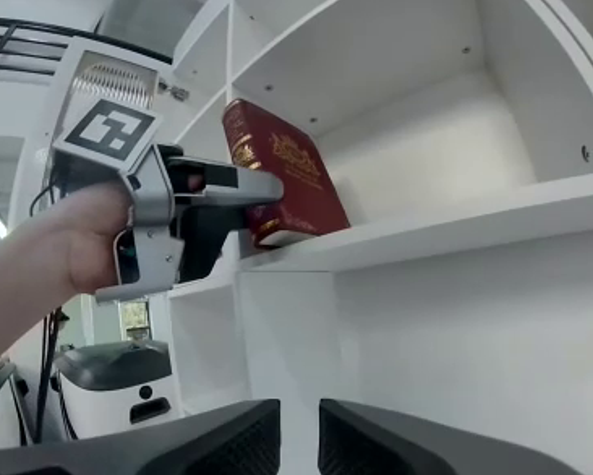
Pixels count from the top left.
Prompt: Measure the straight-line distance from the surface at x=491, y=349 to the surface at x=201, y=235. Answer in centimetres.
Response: 46.7 centimetres

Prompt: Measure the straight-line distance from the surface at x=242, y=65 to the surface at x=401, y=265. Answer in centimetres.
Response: 48.2 centimetres

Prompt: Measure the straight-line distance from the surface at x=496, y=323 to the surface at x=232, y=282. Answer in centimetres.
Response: 42.6 centimetres

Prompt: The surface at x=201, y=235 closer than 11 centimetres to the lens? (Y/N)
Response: N

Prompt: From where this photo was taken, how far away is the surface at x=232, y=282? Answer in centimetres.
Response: 32.3 centimetres

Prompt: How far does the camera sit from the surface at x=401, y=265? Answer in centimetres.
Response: 44.6 centimetres

